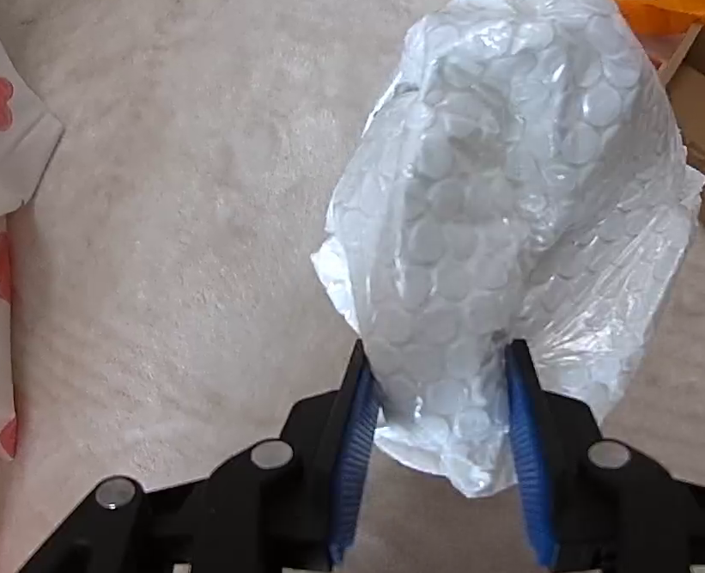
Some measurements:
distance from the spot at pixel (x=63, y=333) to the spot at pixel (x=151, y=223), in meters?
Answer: Around 0.090 m.
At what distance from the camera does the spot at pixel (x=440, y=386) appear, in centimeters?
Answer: About 11.0 cm.
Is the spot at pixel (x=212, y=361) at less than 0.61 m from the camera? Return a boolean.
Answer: true
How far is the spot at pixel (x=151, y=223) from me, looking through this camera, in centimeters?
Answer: Maybe 29.7 cm.
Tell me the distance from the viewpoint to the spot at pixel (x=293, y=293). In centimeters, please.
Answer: About 27.4 cm.
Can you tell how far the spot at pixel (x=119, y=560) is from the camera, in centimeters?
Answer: It's about 5.9 cm away.
